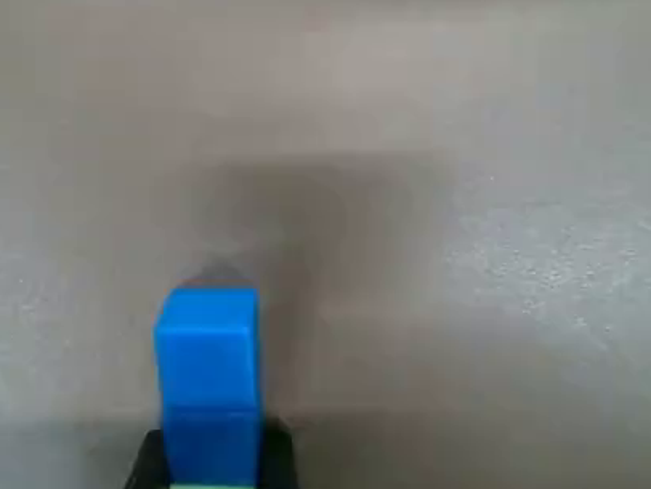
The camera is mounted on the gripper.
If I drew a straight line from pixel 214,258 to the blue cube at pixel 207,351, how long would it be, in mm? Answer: The distance is about 23 mm.
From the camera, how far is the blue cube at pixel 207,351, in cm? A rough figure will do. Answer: Close to 12 cm.
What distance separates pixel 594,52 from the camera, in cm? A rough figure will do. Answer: Maybe 12 cm.
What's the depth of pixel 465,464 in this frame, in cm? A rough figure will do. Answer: That's 16 cm.
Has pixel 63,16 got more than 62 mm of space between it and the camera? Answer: yep
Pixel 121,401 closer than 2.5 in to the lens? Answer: nope
